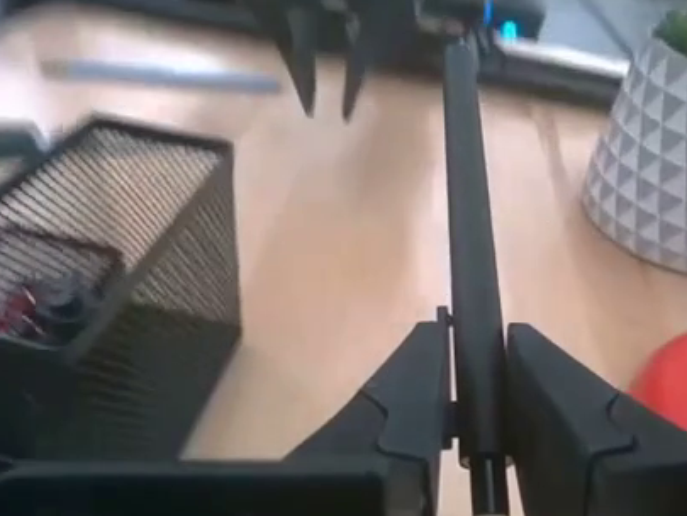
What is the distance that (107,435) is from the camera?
0.166 meters

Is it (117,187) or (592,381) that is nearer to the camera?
(592,381)

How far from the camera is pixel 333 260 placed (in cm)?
31.6

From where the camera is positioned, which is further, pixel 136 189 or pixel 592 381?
pixel 136 189

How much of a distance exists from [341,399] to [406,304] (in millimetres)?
72

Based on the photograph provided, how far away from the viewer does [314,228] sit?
337 mm

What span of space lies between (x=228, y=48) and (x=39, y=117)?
195mm

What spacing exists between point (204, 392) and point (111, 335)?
8.3 centimetres

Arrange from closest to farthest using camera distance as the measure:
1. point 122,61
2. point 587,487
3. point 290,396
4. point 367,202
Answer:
point 587,487
point 290,396
point 367,202
point 122,61

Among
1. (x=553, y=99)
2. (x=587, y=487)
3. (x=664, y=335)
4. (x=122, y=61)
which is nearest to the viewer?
(x=587, y=487)

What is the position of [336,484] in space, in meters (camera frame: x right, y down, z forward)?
(0.000, 0.014, 0.035)

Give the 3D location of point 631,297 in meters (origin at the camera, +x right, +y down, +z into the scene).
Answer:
(0.177, 0.024, 0.316)

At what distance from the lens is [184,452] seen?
0.707 feet

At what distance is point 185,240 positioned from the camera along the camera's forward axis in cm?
18.2

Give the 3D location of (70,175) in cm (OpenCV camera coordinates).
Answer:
(-9.3, -2.8, 20.4)

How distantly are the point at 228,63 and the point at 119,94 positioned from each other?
0.348 ft

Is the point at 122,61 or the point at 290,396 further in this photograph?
the point at 122,61

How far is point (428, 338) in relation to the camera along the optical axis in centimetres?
9.8

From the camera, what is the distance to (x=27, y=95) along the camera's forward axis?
418 mm

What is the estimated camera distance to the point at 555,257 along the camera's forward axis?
1.120 feet

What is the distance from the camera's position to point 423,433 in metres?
0.065

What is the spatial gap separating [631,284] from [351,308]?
0.182 meters

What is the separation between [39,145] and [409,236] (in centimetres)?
23.2
